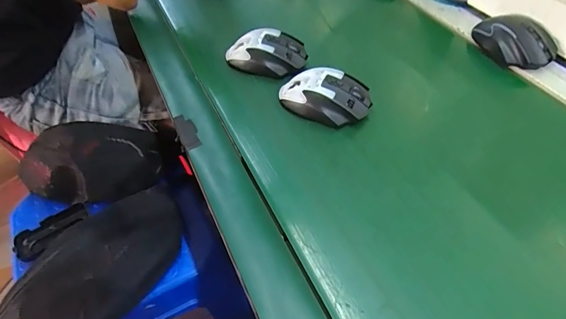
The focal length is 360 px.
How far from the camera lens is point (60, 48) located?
74.7 centimetres

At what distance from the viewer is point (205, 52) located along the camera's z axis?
645 millimetres

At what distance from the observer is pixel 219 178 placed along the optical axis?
39.2 cm

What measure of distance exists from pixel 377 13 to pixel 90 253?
684 mm

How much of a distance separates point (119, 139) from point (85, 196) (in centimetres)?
10.7

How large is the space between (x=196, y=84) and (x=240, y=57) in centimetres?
7.5

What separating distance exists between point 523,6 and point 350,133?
0.34 metres

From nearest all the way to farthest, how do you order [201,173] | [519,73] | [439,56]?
1. [201,173]
2. [519,73]
3. [439,56]

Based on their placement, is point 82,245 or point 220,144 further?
point 82,245

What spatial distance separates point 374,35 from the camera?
0.78 metres

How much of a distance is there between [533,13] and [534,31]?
0.128ft

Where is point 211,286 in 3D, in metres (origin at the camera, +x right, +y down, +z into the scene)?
(-0.115, 0.205, 0.588)

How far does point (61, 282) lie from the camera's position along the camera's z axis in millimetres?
467

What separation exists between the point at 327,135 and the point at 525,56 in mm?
297

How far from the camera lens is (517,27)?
0.51m

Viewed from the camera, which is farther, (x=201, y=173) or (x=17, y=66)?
(x=17, y=66)

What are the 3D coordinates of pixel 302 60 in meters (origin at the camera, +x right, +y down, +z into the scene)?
(0.028, -0.144, 0.529)

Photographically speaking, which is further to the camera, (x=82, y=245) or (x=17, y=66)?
(x=17, y=66)

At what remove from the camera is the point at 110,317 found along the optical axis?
0.49 metres

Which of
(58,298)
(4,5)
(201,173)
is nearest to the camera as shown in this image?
(201,173)

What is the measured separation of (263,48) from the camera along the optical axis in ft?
1.67

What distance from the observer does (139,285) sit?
0.51m

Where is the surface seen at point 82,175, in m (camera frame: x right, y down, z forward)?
(-0.325, 0.026, 0.593)
